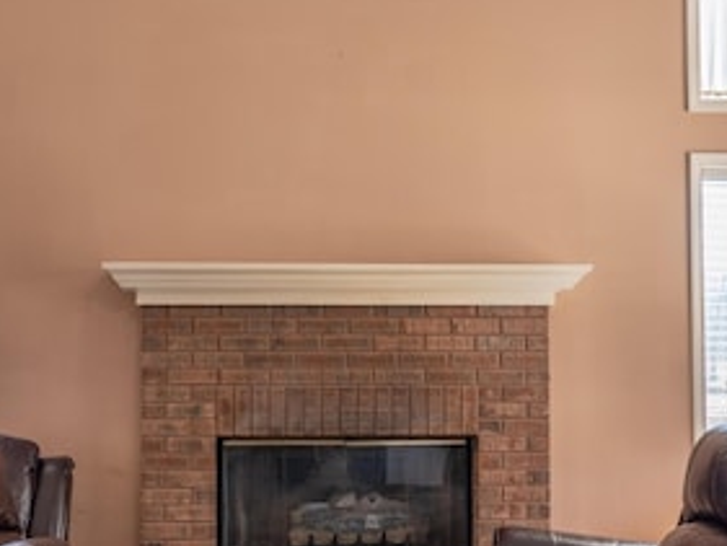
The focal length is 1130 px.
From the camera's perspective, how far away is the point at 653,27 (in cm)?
512

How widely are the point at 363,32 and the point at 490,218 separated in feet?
3.22

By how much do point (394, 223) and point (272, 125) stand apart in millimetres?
675

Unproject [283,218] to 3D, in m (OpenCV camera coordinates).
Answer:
(-0.35, -0.23, 4.89)

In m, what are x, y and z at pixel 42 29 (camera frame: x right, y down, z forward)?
(-1.37, -1.04, 4.86)

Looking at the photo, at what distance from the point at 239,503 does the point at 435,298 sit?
47.5 inches

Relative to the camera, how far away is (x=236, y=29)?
16.2 ft

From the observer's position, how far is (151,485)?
464cm

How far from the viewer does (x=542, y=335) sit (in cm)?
486

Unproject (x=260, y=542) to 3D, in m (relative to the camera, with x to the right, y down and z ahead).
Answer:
(-0.44, 1.15, 4.76)

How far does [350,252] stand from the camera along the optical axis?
4901 millimetres

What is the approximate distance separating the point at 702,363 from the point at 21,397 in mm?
2945

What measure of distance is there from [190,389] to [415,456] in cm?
102

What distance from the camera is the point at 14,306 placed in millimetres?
4745

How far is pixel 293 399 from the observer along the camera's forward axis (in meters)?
4.73

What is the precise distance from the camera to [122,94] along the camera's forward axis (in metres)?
4.87

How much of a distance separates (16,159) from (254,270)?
1149 millimetres

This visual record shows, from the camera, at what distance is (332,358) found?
4.75 meters
